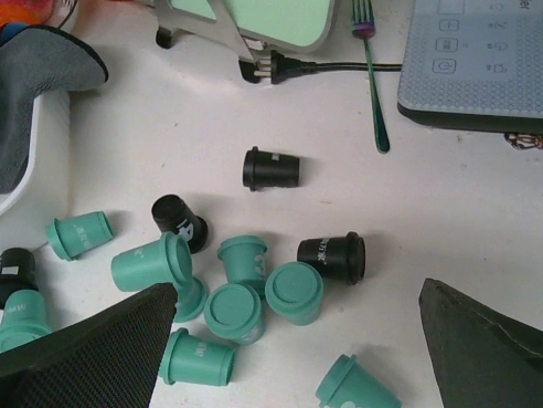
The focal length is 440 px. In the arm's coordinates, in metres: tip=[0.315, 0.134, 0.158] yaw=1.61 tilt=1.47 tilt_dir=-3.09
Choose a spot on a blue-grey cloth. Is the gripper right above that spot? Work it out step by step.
Blue-grey cloth: at (43, 59)
Going straight down, the gripper lands at: (324, 386)
Gap right in the image ≈ -0.233 m
Gap up in the image ≈ 0.279 m
Image right, in the arm's axes = (cos(yaw), sin(yaw)) = (cos(1.61), sin(1.61)) = (-0.039, 0.999)
Image up, in the arm's axes = (-sin(yaw), cos(yaw)) = (-0.999, -0.039)
Move = gap right * image right + gap up * image up = -0.233 * (-0.039, 0.999) + 0.279 * (-0.999, -0.039) = (-0.270, -0.244) m
Goal = tip + move = (0.315, 0.134) + (-0.270, -0.244) = (0.045, -0.110) m
Distance to move = sqrt((-0.270)^2 + (-0.244)^2) = 0.364 m
Lined up (within 0.02 m)? 0.364 >= 0.02, so no
